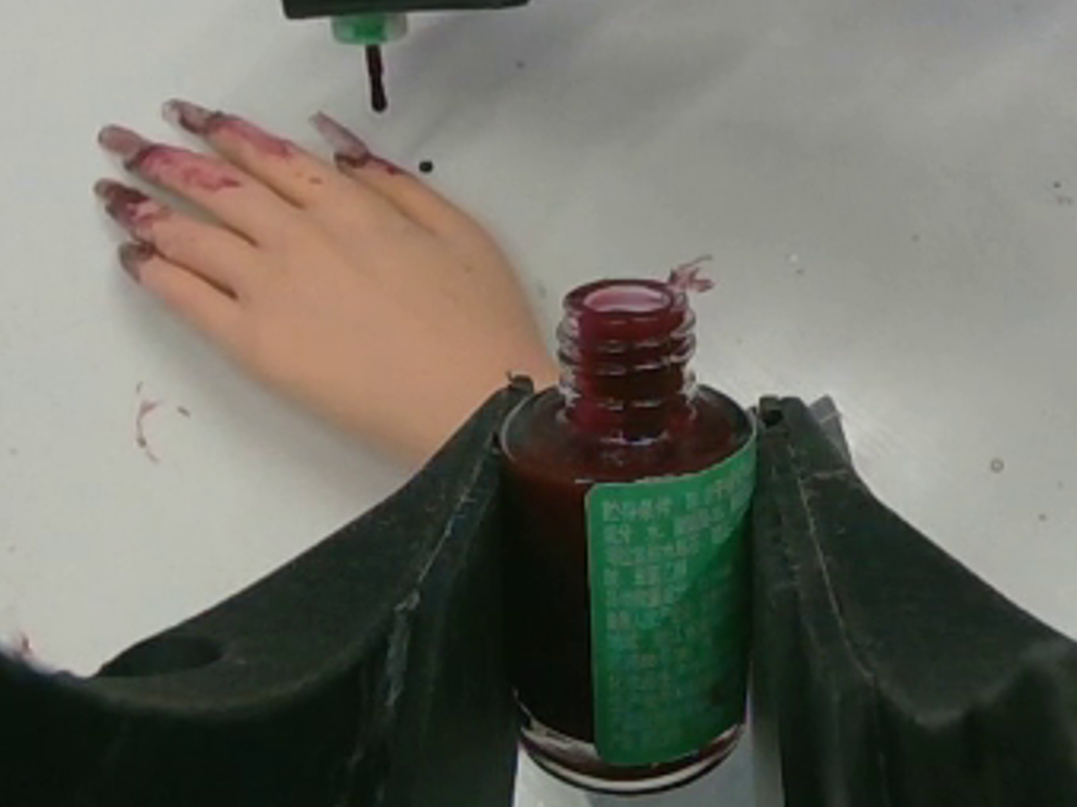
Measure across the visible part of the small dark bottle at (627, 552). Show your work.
Physical span ≈ 4.9 cm
Endpoints: (627, 281), (627, 792)
Span in pixels = 792 - 281 = 511 px
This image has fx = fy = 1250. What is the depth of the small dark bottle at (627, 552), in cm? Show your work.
Distance = focal length × physical span / span in pixels = 1250 × 4.9 / 511 = 12.0 cm
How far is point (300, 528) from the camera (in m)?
0.372
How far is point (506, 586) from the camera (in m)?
0.113
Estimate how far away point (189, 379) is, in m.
0.391
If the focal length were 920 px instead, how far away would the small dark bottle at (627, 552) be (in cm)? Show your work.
Distance = focal length × physical span / span in pixels = 920 × 4.9 / 511 = 8.8 cm
